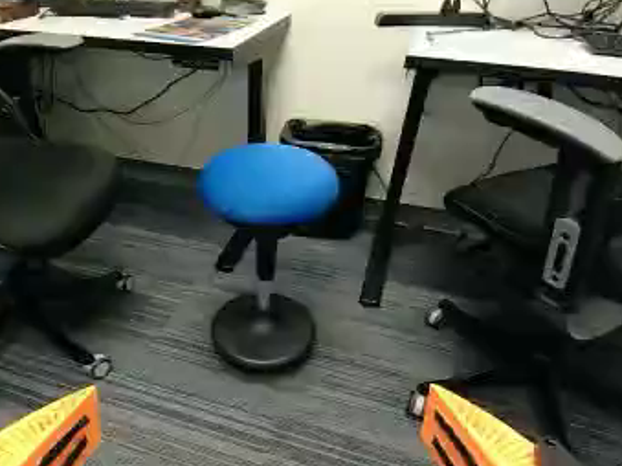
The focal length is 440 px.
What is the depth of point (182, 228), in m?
1.848
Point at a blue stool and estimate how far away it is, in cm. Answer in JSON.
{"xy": [266, 188], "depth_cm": 91.0}
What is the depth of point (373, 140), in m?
1.623
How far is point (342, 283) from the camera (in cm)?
158.6
